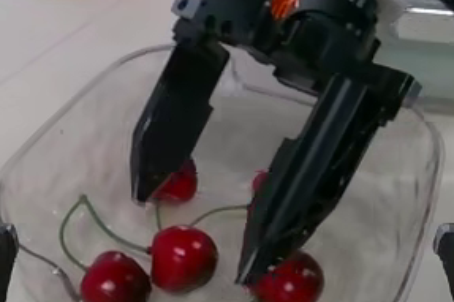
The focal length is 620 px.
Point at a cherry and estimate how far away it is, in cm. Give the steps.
Position in the image: (185, 260)
Edge pixels: (152, 260), (217, 260)
Size in the image = 217 - 152 = 65 px
Actual size ≈ 3.0 cm
Depth = focal length * actual size / size in the image = 620 * 3.0 / 65 = 28.6 cm
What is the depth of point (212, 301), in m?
0.281
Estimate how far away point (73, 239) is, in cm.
30.4
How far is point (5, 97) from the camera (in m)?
0.402
